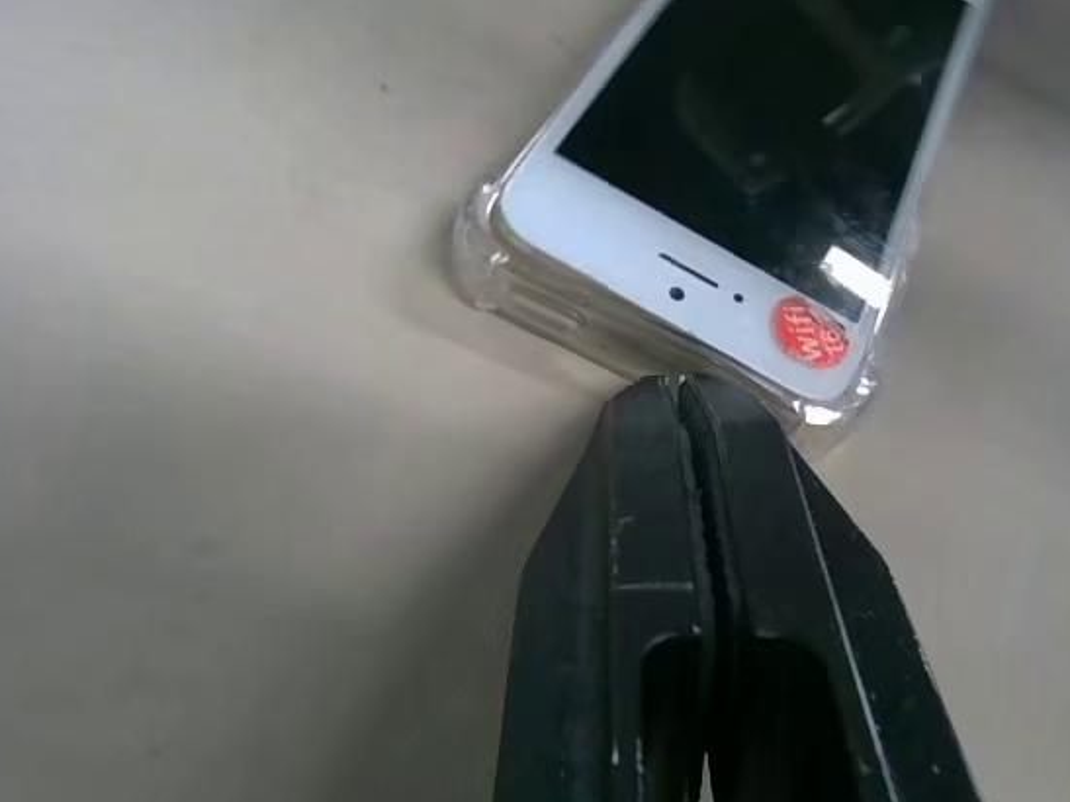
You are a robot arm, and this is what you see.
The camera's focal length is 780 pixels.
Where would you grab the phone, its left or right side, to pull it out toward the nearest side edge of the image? Right.
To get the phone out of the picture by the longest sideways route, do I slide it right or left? Left.
